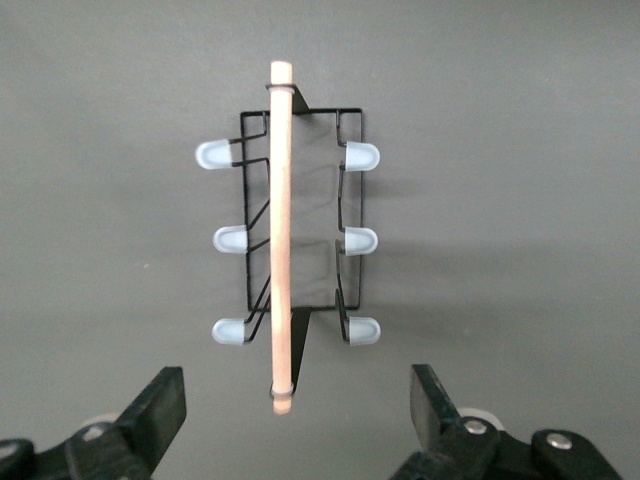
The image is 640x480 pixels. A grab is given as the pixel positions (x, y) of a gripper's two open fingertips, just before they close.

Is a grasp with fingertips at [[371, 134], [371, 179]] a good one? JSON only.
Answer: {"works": true}

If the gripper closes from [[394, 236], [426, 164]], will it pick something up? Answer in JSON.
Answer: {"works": false, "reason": "misses"}

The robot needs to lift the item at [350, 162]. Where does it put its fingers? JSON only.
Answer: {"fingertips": [[331, 156], [387, 159]]}

